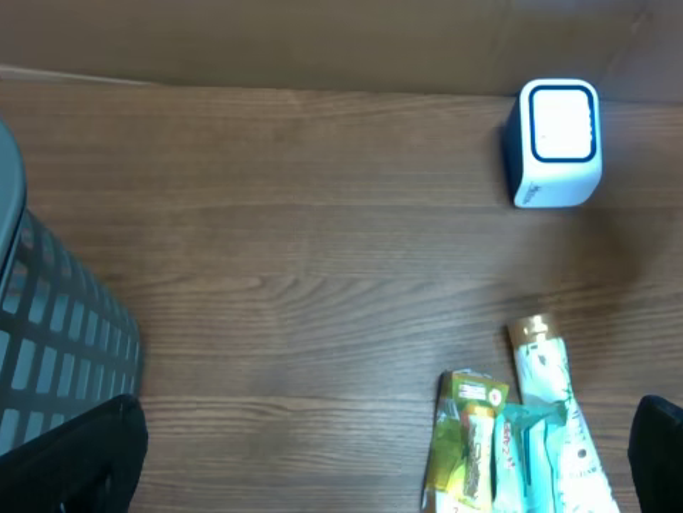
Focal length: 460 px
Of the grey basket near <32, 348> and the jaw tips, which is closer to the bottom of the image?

the jaw tips

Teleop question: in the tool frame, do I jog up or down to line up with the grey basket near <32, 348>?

down

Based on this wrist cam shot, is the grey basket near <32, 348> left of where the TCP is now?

yep

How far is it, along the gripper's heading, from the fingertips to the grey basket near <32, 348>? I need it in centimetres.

13.8 centimetres

